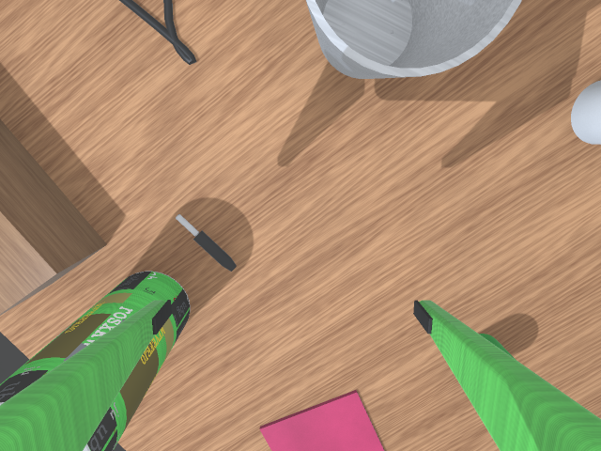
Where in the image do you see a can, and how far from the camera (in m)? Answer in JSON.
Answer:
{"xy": [98, 325], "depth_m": 0.176}

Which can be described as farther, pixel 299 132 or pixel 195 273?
pixel 195 273

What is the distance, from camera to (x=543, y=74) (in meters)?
0.22

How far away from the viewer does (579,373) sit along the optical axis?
0.28 metres

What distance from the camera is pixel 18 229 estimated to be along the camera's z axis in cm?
18.8

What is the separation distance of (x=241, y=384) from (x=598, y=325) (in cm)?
27.1

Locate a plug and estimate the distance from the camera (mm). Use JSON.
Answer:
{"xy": [208, 245], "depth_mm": 238}

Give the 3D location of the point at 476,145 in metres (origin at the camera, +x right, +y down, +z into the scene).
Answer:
(0.115, -0.052, 0.233)

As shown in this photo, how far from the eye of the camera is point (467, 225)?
0.25 m

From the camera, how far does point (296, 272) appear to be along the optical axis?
0.829 feet

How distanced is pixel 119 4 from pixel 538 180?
28.5 cm

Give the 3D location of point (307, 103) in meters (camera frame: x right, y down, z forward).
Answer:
(0.004, -0.077, 0.225)

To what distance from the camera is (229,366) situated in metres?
0.27

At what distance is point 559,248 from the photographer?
251 millimetres

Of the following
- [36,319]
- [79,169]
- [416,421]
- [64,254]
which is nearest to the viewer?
[64,254]

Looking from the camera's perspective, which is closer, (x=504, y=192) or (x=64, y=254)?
(x=64, y=254)

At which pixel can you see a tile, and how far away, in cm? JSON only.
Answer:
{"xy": [325, 427], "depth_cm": 28.1}

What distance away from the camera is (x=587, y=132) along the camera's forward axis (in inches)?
8.74

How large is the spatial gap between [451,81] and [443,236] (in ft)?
0.33

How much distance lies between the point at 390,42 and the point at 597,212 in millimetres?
184
